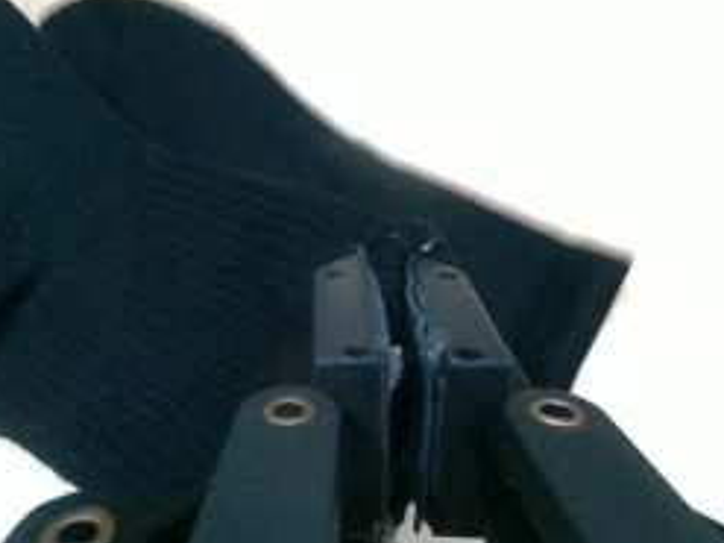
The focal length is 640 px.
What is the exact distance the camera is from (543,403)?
76 mm

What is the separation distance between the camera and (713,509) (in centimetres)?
17.8

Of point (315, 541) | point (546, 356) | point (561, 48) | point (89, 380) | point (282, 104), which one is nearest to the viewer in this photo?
point (315, 541)

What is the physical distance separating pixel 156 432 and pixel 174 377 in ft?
0.052

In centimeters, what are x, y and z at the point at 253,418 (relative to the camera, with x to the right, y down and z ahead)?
(-1.2, 1.7, 7.1)

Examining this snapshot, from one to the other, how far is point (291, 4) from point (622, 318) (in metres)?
0.202

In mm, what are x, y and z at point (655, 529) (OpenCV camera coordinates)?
(25, 22, 56)

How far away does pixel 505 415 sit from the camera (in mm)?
74

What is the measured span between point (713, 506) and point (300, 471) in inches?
6.30

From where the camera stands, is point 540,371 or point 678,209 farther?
point 678,209

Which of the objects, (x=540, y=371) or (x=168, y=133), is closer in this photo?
(x=540, y=371)

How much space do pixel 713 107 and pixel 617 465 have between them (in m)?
0.242

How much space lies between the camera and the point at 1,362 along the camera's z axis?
185 millimetres

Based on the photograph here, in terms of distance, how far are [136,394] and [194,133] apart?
116mm

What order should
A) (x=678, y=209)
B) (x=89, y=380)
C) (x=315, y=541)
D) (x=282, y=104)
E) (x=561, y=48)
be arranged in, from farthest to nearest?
(x=561, y=48)
(x=282, y=104)
(x=678, y=209)
(x=89, y=380)
(x=315, y=541)

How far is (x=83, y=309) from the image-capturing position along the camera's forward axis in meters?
0.189

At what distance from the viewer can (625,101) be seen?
0.863 feet

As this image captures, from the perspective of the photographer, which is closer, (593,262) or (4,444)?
(4,444)

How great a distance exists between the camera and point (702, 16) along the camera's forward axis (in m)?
0.292

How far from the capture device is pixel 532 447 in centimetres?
6.7

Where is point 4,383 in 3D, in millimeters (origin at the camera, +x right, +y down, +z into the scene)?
(-106, 33, 182)

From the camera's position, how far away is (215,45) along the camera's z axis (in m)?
0.268

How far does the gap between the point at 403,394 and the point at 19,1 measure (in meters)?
0.311
